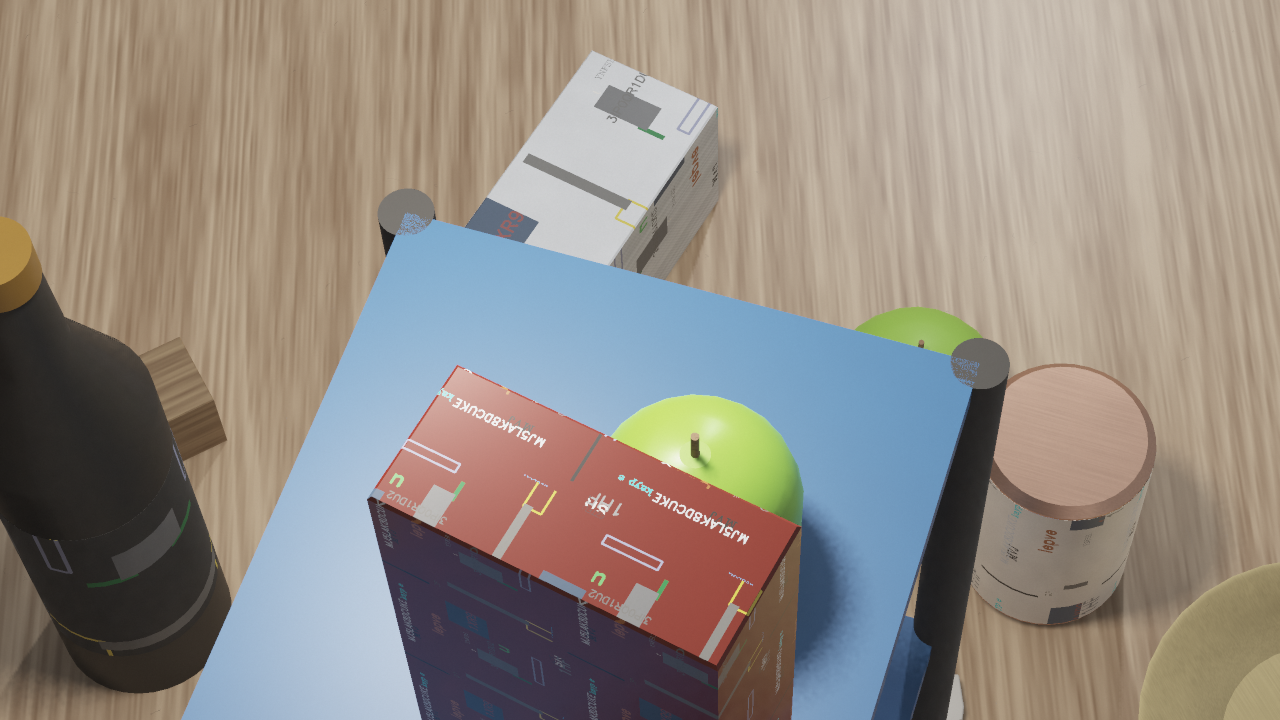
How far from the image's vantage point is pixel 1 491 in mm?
1036

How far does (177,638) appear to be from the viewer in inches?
45.63

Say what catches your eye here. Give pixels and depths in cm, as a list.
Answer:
- can (1062, 493): 110.4 cm

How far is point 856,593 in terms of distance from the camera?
0.78m

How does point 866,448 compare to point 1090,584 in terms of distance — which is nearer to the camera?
point 866,448

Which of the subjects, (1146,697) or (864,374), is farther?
(1146,697)

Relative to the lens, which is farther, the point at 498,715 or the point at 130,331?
the point at 130,331

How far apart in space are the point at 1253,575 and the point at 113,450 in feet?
1.64

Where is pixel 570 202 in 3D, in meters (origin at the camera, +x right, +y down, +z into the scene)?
(-0.031, -0.071, 1.221)

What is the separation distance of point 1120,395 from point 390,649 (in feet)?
1.48

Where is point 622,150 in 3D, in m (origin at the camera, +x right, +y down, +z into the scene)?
(-0.008, -0.096, 1.235)

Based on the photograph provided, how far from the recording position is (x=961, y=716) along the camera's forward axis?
1166 millimetres

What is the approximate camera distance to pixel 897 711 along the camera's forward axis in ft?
3.16

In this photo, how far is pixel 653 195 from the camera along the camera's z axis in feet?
4.01

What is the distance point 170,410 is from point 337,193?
0.527 feet

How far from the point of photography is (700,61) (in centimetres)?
135.7

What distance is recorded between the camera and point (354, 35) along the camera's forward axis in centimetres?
137.1

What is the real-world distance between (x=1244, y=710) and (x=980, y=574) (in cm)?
12.7
